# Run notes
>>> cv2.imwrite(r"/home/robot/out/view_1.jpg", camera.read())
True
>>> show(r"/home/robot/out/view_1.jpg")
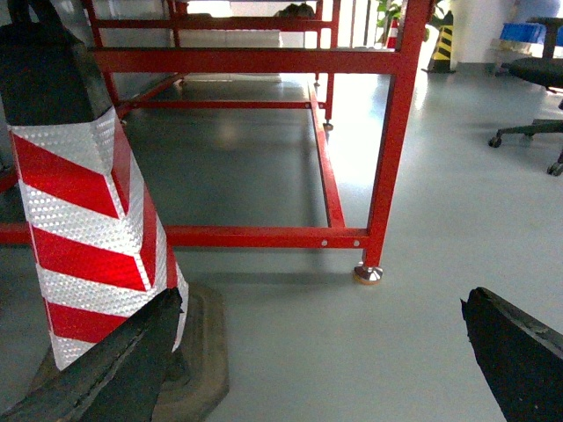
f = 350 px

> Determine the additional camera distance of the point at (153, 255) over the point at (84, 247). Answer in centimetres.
7.8
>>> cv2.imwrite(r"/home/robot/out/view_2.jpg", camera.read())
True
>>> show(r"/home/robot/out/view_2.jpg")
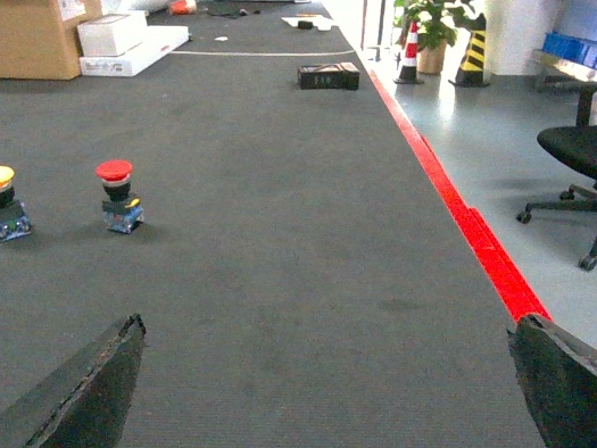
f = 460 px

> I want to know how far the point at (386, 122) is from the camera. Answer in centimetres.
91.0
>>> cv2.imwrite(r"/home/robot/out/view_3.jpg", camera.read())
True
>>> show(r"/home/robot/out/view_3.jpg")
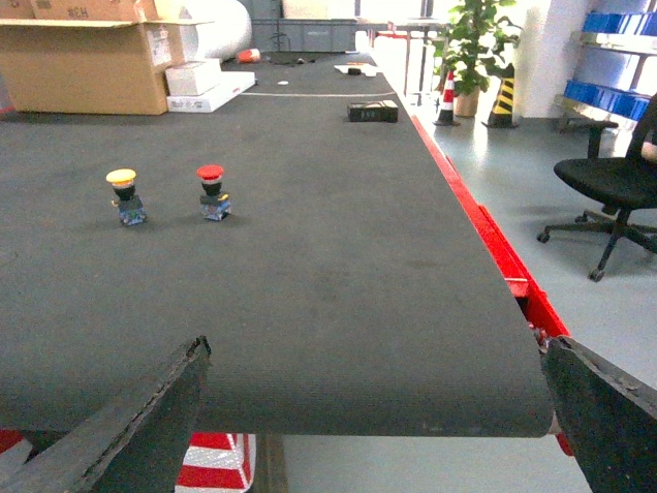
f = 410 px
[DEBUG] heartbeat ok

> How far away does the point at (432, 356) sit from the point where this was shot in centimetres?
40.5
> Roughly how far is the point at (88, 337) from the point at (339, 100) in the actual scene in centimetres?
123.1
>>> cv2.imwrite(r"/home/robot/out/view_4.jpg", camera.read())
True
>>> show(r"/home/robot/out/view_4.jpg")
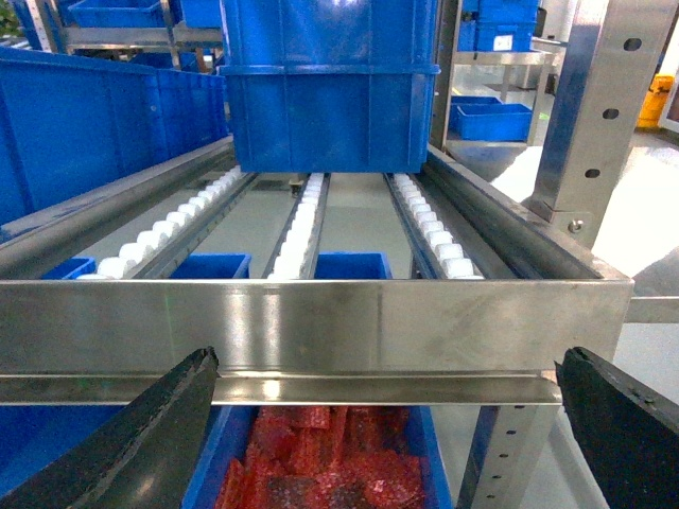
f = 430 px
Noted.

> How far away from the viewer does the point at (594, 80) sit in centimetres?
32.0
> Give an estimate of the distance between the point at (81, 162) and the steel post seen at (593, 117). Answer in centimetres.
56.8
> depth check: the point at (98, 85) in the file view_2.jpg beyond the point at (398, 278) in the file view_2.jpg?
Yes
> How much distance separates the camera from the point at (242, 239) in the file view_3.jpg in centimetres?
60.1
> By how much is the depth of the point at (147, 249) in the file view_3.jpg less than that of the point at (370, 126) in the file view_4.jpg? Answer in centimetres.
10.8
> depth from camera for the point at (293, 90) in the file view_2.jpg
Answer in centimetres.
108.5
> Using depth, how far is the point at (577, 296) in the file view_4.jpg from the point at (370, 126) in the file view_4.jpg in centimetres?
49.6
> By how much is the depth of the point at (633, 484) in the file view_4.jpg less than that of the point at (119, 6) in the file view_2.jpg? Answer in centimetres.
159.7
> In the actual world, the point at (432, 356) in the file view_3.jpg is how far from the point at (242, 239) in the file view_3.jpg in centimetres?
32.2
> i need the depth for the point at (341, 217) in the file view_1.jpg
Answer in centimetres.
100.5
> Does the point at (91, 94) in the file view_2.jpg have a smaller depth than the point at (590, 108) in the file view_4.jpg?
No
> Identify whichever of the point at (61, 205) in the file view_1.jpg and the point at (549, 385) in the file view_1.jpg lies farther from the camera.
point at (61, 205) in the file view_1.jpg
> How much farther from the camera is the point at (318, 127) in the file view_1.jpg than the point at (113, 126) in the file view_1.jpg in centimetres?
128.6
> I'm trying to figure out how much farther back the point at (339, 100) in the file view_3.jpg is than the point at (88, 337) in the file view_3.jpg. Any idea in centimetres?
103.4
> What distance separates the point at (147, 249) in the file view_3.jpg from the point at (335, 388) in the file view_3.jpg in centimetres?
34.5
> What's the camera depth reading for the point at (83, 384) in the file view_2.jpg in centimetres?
7.4
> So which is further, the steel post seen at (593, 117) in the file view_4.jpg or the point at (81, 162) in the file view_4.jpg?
point at (81, 162) in the file view_4.jpg
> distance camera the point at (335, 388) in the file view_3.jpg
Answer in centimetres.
38.4
